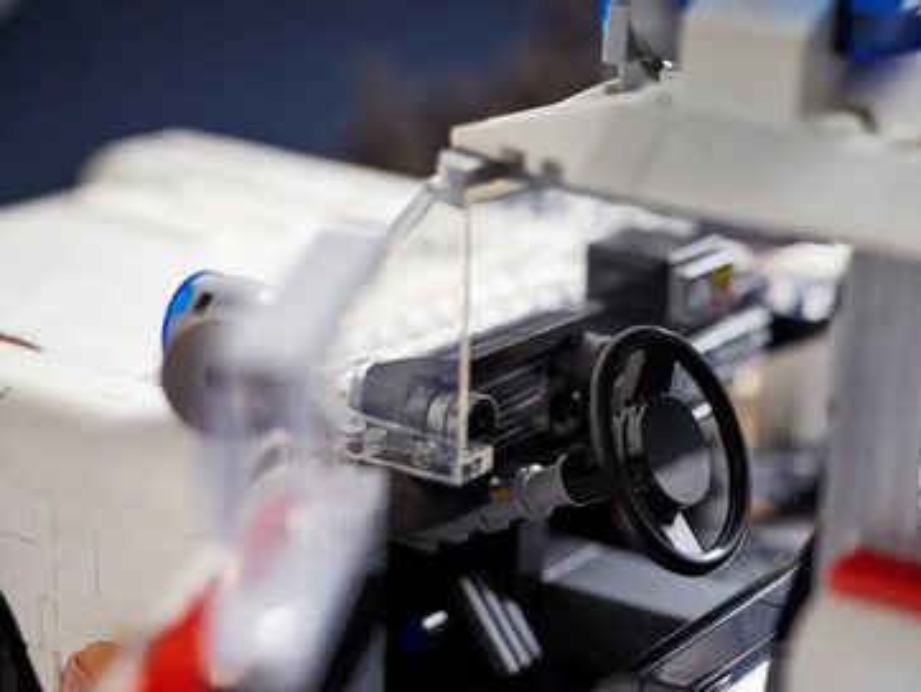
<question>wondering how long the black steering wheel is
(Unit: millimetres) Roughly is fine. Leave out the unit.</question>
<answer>32</answer>
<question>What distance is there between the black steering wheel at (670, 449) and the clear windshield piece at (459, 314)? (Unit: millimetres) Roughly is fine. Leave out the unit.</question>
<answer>40</answer>
